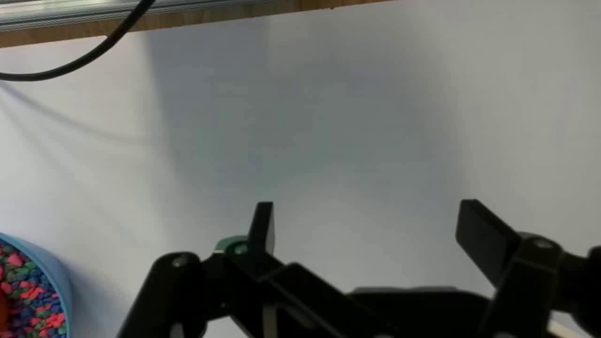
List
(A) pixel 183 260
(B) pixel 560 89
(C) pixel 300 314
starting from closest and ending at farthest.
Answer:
(C) pixel 300 314, (A) pixel 183 260, (B) pixel 560 89

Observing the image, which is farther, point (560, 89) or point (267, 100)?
point (560, 89)

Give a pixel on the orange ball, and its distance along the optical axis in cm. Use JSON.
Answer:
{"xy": [2, 309], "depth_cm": 26.2}

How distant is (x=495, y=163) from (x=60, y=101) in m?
0.426

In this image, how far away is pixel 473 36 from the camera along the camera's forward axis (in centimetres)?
35.1

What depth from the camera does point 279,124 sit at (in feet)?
1.089

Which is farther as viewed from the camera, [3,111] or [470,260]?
[470,260]

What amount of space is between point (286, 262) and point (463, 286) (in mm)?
197

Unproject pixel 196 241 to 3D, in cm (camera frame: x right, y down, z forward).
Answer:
(-10.1, 6.8, 33.0)

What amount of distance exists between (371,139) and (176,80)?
7.65 inches

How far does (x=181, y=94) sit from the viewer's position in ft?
1.040

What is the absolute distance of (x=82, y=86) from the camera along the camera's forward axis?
305 mm

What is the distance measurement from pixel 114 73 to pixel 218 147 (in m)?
0.110

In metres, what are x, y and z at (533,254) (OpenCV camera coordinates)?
(0.073, 0.027, 0.109)

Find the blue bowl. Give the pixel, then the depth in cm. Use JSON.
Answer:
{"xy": [60, 286], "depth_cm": 26.4}

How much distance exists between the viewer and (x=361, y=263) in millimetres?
356

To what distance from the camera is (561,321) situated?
1.316ft

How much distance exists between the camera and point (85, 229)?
0.315 meters

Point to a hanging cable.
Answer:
(108, 44)

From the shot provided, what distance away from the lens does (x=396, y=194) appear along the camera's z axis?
35.5 centimetres
